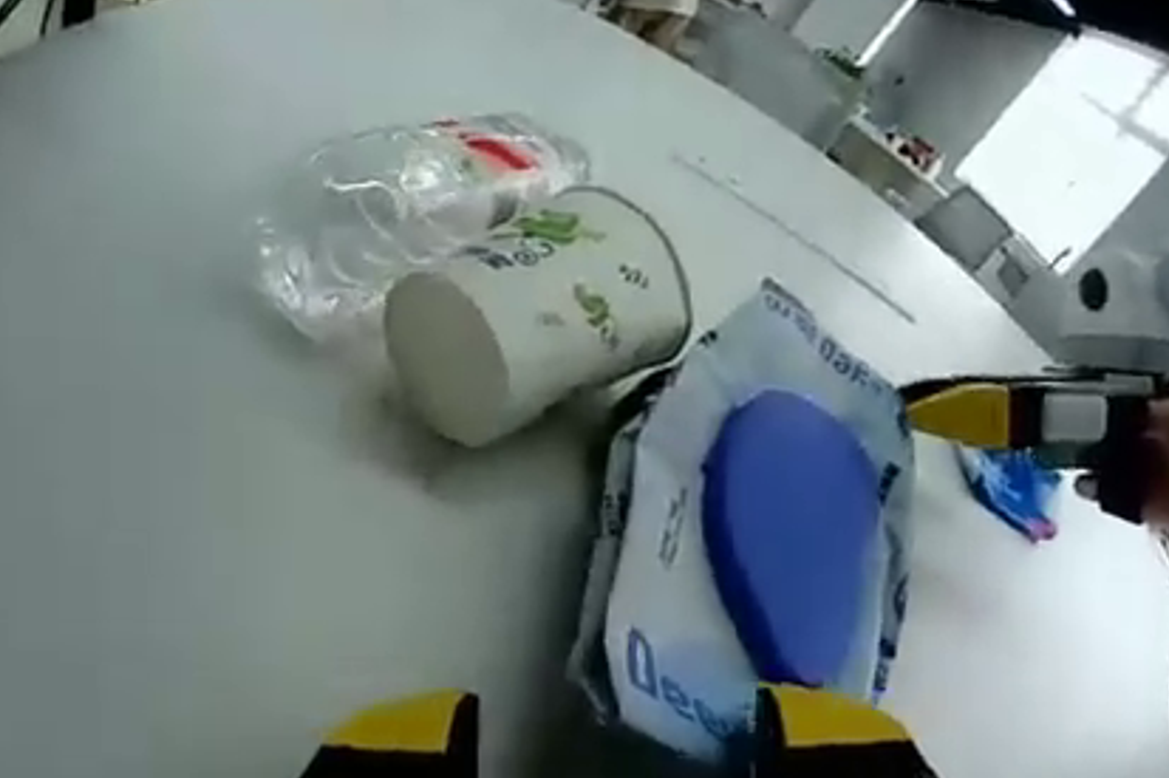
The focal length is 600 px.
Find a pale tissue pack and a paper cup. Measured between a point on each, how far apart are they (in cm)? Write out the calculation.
Pale tissue pack: at (660, 663), depth ≈ 11.3 cm
Paper cup: at (564, 304), depth ≈ 16.0 cm
Gap in the image plane ≈ 8.4 cm
Depth gap = 16.0 − 11.3 = 4.7 cm
Straight-line distance = √(gap in the image plane² + depth gap²) = √(8.4² + 4.7²) = 9.6 cm
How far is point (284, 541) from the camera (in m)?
0.131
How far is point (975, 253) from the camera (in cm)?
257.5
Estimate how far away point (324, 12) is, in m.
0.362
